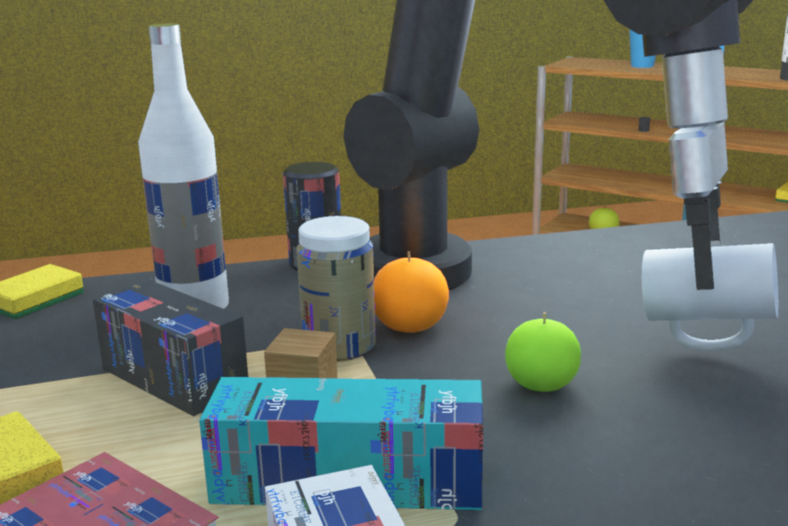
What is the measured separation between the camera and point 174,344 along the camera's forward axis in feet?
2.504

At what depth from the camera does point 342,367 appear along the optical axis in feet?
2.809

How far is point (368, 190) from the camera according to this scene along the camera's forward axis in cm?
342.6

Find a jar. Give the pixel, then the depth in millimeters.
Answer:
(337,283), 834 millimeters

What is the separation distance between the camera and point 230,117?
10.560 feet

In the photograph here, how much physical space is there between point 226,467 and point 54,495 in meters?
0.121

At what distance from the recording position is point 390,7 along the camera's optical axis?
10.534 ft

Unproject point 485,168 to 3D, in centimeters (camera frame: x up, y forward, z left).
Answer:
(36.6, 350.0, -35.3)

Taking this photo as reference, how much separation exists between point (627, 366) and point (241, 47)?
2.559 m

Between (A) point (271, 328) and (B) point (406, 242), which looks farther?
(B) point (406, 242)

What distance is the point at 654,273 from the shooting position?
82.2 cm

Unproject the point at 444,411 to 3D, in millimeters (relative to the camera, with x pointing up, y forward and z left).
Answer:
(-104, 637, -35)

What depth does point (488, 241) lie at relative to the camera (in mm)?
1180

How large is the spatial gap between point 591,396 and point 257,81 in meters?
2.601

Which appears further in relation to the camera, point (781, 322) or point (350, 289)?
point (781, 322)

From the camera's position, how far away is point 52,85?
3.052 m

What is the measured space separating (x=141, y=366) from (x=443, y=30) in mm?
442

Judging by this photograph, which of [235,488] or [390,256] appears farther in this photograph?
[390,256]
